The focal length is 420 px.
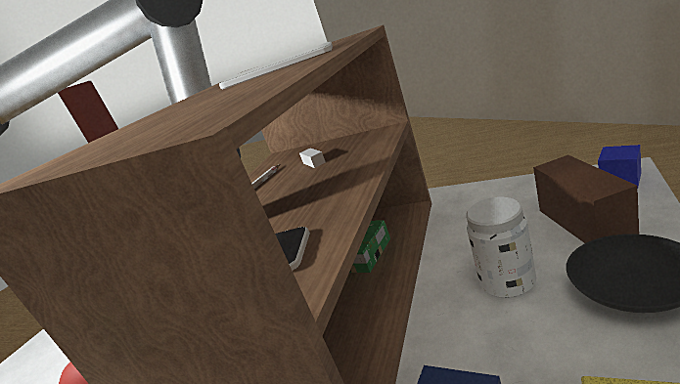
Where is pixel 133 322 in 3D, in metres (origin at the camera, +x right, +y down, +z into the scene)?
(-0.170, 0.109, 0.348)

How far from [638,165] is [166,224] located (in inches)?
25.45

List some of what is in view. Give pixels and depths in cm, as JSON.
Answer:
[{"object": "jar", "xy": [501, 246], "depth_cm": 46.4}, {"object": "phone", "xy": [277, 64], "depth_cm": 52.4}, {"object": "cube", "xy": [621, 162], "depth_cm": 60.5}, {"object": "block", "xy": [586, 199], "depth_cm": 50.2}]

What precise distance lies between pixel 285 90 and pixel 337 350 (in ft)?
1.046

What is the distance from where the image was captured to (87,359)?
0.398 m

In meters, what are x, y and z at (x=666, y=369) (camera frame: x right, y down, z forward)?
(0.289, 0.157, 0.357)

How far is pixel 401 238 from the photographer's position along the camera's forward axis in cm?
67.5

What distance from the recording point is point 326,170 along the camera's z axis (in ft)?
2.016

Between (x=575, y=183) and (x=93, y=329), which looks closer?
(x=93, y=329)

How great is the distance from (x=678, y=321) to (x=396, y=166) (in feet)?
1.494

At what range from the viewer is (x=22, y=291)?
1.223 ft

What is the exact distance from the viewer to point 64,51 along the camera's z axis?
2.509 ft

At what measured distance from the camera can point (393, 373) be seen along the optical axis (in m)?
0.442

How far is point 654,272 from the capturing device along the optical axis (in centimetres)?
45.4

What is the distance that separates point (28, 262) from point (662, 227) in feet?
2.251

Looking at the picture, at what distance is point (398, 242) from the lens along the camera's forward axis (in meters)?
0.667
